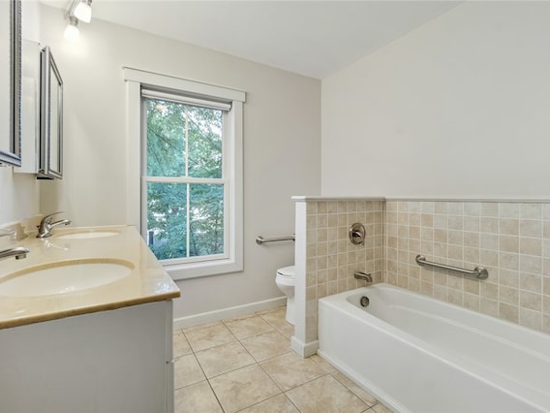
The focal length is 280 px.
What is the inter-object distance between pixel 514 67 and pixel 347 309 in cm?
180

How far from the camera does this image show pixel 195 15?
6.84 feet

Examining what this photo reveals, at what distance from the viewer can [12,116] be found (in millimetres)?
1069

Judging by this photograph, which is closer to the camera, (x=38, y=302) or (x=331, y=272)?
(x=38, y=302)

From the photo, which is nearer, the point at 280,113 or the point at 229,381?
the point at 229,381

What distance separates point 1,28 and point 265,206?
6.80 ft

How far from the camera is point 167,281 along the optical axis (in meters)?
0.82

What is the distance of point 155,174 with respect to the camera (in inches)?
95.6

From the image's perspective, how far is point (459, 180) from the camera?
6.23ft

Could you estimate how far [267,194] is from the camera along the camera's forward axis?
9.17 feet

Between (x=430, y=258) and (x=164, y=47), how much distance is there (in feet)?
8.81

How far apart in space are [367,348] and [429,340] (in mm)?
595

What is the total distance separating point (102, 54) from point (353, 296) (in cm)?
258

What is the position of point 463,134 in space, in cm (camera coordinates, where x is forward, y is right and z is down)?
(187, 130, -50)

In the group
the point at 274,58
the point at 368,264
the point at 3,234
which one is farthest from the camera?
the point at 274,58

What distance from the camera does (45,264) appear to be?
0.98 m

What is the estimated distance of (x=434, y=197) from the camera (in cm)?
199

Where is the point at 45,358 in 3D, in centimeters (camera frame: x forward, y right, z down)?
(64, -51, 34)

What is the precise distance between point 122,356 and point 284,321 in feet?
6.38

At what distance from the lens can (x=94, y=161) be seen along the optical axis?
2.11 metres

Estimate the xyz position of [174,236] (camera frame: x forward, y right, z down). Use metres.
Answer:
(2.51, -0.89, 0.26)

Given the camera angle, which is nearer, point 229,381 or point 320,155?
point 229,381

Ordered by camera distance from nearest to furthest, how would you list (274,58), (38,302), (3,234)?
1. (38,302)
2. (3,234)
3. (274,58)
